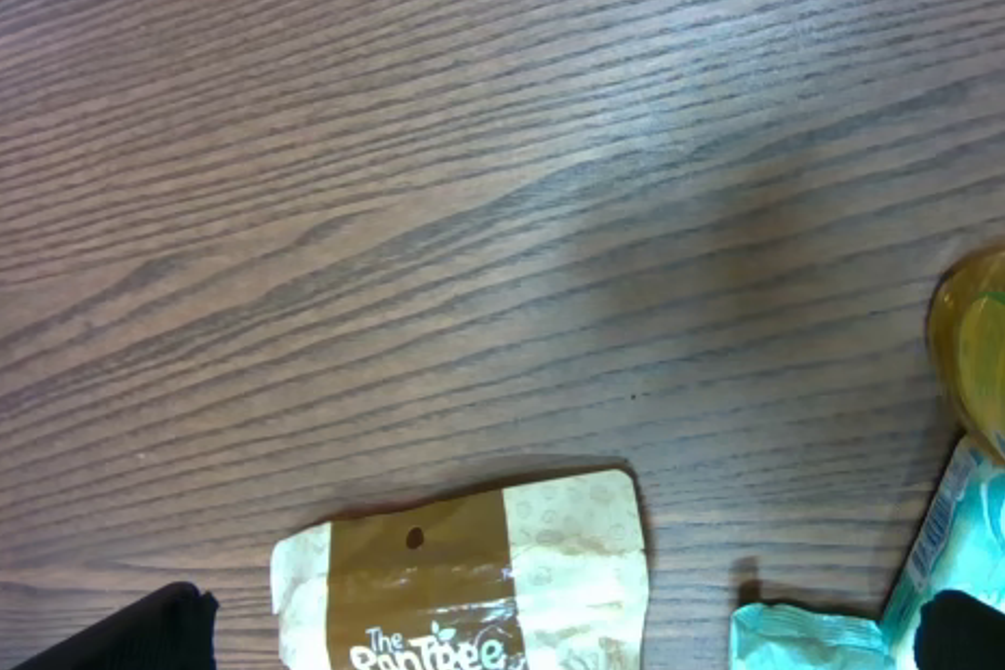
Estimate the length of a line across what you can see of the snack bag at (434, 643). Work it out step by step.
Actual span: about 12.9 cm
Edges: (291, 667), (645, 608)
Span in pixels = sqrt((645 - 291)^2 + (667 - 608)^2) = 359 px
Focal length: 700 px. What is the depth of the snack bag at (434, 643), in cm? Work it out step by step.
Depth = focal length * actual span / span in pixels = 700 * 12.9 / 359 = 25.2 cm
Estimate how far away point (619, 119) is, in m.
0.206
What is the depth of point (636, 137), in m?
0.206
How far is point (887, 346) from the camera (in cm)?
21.1
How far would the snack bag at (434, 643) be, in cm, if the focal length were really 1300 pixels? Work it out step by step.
Depth = focal length * actual span / span in pixels = 1300 * 12.9 / 359 = 46.7 cm
